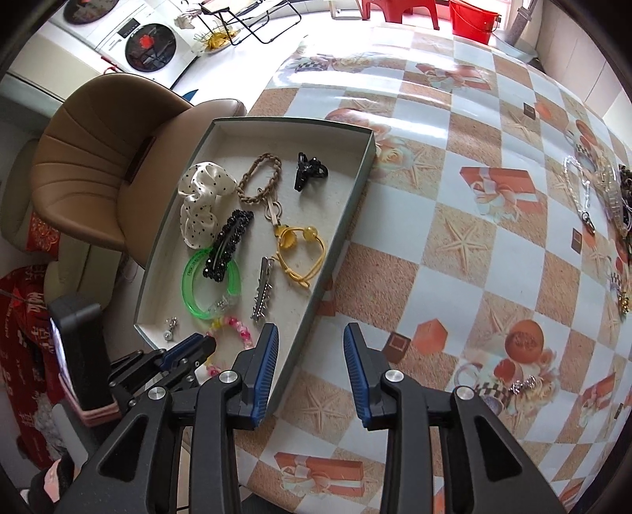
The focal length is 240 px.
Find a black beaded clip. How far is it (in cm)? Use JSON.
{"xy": [227, 240], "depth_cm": 23.8}
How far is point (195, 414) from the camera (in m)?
0.060
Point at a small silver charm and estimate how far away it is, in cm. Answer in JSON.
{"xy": [172, 322], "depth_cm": 26.6}
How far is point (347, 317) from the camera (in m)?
0.211
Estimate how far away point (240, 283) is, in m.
0.242
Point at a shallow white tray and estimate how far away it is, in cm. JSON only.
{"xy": [233, 141], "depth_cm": 27.7}
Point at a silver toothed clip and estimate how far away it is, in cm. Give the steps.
Pixel: (264, 288)
Edges: (257, 322), (269, 258)
Apparent size = sqrt((269 - 257)**2 + (322 - 258)**2) = 65 px
Physical size ~ 6.3 cm
Depth = focal length * physical size / apparent size = 240 * 6.3 / 65 = 23.3 cm
